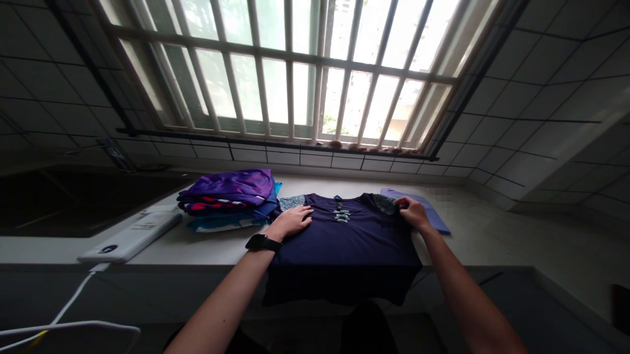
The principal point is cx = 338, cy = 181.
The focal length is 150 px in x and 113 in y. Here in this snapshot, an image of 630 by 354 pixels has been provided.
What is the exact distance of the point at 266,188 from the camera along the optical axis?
1.487 feet

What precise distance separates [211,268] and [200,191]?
236 mm

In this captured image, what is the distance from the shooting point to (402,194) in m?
0.647

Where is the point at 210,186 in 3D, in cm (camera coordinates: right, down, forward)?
(-33.6, 1.8, 40.6)

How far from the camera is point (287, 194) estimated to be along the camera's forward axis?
22.57 inches

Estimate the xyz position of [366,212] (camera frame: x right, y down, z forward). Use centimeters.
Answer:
(9.4, 13.7, 51.6)

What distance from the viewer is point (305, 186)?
0.646 m

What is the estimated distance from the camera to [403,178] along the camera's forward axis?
817 mm

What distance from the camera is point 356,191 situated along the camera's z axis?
652 mm

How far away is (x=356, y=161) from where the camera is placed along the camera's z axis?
2.499ft

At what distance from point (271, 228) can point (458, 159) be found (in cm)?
91.8

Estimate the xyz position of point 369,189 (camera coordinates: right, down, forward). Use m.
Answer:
(0.141, 0.048, 0.692)

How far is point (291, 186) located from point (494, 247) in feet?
2.325

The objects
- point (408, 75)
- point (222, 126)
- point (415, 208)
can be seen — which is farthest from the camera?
point (222, 126)

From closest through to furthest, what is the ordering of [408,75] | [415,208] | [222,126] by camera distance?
[415,208] → [408,75] → [222,126]

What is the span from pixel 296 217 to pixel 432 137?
0.718m

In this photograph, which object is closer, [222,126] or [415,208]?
[415,208]

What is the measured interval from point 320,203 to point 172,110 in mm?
724

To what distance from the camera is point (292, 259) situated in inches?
13.33

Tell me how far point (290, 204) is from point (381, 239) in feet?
1.011

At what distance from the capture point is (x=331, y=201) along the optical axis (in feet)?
1.850

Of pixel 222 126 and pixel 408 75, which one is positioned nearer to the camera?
pixel 408 75
